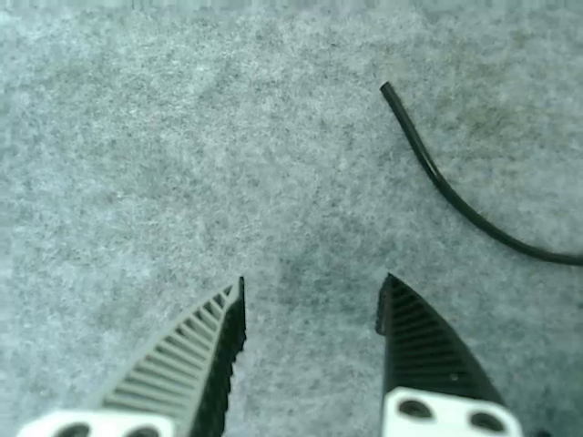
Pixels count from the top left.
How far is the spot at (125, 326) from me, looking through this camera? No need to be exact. 0.17 m.
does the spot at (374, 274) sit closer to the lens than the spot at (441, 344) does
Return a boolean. False
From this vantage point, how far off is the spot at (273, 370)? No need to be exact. 0.17 m.
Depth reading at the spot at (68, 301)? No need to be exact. 0.17 m.
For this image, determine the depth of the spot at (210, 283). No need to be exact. 0.17 m.
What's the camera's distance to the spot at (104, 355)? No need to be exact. 0.17 m.
